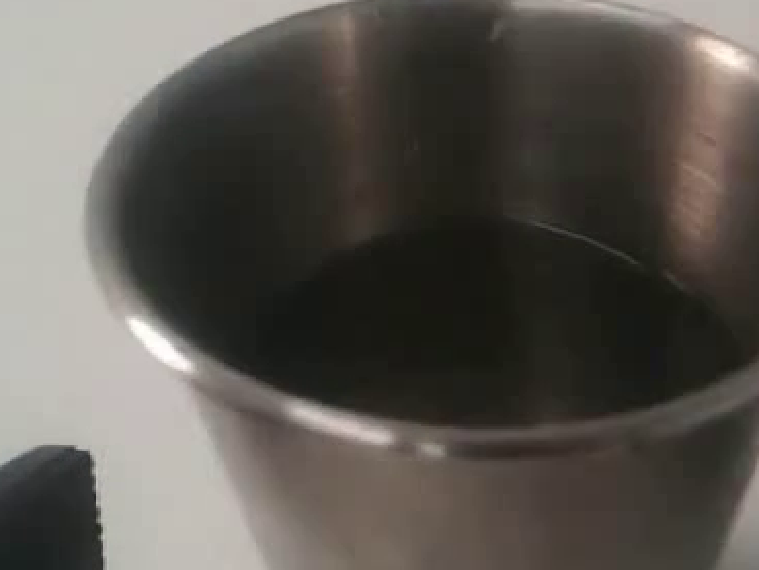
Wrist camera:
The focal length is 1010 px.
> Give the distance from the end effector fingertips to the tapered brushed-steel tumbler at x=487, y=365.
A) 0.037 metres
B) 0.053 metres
B)
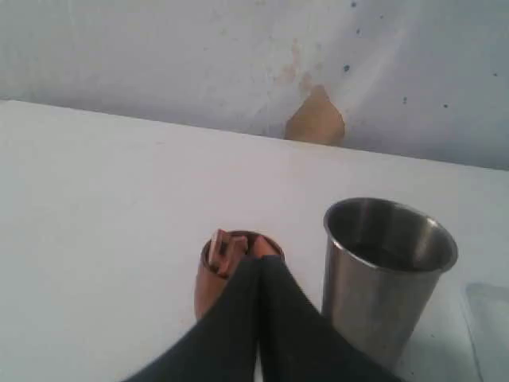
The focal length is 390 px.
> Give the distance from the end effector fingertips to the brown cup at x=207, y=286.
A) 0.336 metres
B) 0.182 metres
B)
